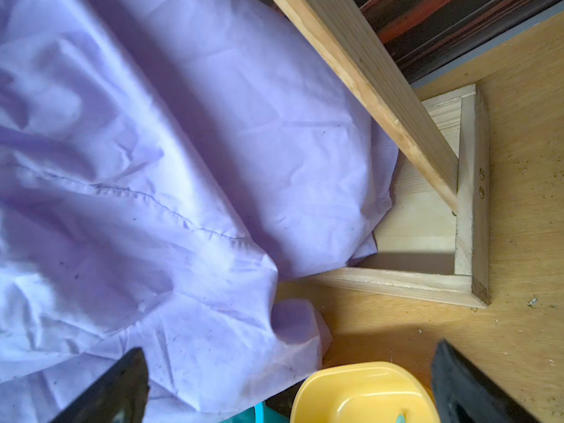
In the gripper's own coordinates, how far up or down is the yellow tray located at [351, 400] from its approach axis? 262 millimeters down.
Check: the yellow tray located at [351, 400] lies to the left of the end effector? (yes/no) No.
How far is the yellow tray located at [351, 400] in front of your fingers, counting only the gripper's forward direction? Approximately 141 millimeters.
